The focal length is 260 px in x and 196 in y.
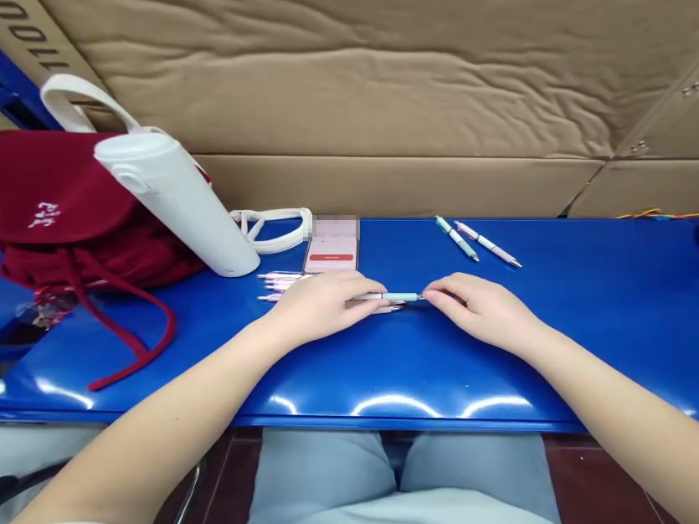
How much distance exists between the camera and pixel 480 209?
464 mm

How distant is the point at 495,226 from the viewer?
0.464 m

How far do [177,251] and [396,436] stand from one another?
632mm

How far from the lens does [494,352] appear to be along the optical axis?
0.258 meters

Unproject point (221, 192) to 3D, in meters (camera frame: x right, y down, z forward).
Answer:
(-0.205, -0.147, 0.456)

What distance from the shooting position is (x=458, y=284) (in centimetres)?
26.4

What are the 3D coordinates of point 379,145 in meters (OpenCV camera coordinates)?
(0.043, -0.212, 0.383)

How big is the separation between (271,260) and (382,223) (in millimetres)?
204

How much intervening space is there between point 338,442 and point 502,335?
0.934 ft

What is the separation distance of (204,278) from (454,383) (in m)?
0.365

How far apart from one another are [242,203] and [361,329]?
348mm

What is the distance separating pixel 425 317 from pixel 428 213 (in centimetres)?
27.3

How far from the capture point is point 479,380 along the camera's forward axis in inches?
9.48

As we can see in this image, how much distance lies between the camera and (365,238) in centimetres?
44.0

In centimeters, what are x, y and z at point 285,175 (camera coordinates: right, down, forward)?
(-9.5, -17.2, 42.4)

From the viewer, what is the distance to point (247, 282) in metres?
0.389

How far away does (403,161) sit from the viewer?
1.296 feet

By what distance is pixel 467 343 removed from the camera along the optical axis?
27.1cm
